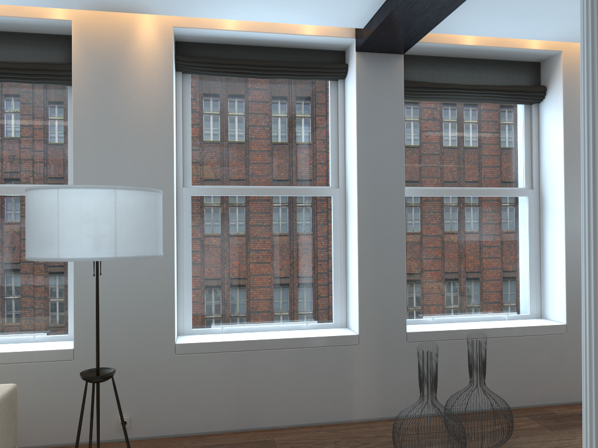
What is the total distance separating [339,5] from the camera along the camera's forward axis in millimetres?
3458

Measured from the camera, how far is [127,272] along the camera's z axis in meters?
3.72

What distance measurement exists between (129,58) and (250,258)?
176cm

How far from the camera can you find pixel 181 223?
162 inches

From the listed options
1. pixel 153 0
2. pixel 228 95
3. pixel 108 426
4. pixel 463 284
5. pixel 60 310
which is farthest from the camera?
pixel 463 284

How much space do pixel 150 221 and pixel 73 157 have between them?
133cm

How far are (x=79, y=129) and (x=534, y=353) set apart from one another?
3986 millimetres

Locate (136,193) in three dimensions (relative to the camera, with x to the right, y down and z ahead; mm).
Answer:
(-826, -153, 2640)

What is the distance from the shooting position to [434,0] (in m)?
3.16

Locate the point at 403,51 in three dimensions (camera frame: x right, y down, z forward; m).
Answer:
(0.82, -1.36, 4.07)

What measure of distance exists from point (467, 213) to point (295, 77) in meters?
1.91

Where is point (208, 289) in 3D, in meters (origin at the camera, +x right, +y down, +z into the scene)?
(-0.72, 0.53, 4.16)

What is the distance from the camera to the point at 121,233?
2.57 m

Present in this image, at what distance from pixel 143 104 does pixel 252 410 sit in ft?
7.89

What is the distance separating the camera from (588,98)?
179cm

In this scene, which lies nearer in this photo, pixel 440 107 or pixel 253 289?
pixel 253 289

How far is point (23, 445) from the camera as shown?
3.58 m

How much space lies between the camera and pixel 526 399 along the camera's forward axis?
430cm

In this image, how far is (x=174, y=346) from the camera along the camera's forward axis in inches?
149

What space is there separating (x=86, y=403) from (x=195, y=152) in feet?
6.67

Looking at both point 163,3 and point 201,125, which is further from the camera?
point 201,125

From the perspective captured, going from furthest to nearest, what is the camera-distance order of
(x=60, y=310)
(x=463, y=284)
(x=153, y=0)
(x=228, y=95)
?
(x=463, y=284) > (x=228, y=95) > (x=60, y=310) > (x=153, y=0)

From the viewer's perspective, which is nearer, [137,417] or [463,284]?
[137,417]
